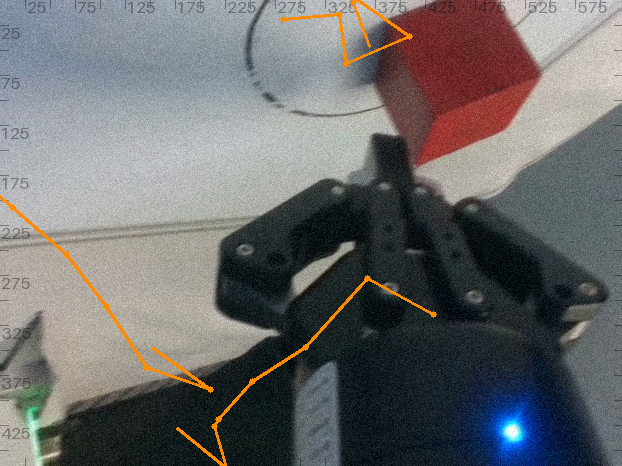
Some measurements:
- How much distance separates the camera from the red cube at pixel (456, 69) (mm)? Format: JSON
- {"result_mm": 241}
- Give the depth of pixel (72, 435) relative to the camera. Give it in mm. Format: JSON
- {"result_mm": 769}
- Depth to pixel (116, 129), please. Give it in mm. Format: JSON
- {"result_mm": 258}
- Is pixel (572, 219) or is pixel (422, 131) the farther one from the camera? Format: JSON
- {"result": "pixel (572, 219)"}
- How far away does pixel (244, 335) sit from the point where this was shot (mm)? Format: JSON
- {"result_mm": 878}
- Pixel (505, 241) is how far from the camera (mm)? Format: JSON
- {"result_mm": 175}
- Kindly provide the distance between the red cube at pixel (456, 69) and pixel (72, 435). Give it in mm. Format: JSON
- {"result_mm": 718}
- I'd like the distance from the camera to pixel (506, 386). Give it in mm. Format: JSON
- {"result_mm": 109}
